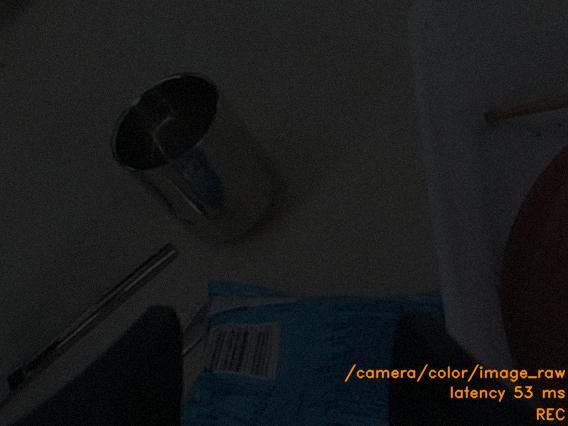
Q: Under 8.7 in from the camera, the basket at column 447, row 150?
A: no
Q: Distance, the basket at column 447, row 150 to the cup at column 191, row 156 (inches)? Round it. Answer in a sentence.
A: From the basket at column 447, row 150 to the cup at column 191, row 156 it is 5 in.
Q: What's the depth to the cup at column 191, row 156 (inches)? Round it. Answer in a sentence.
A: In camera coordinates, the cup at column 191, row 156 has a depth of 14 in.
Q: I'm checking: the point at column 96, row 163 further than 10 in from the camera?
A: yes
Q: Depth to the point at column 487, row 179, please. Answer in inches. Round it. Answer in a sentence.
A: The distance between the camera and the point at column 487, row 179 comes out to 14 in.
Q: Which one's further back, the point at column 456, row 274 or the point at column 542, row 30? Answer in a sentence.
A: Of the point at column 456, row 274 and the point at column 542, row 30, the more distant from the viewpoint is the point at column 542, row 30.
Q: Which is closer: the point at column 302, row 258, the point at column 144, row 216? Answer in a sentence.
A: Of the point at column 302, row 258 and the point at column 144, row 216, the shallower in depth is the point at column 302, row 258.
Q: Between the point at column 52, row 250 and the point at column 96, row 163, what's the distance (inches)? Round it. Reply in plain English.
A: Straight-line distance, the point at column 52, row 250 to the point at column 96, row 163: 3 in.
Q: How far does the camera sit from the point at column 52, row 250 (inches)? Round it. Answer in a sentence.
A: Seen from the camera, the point at column 52, row 250 lies at a depth of 19 in.
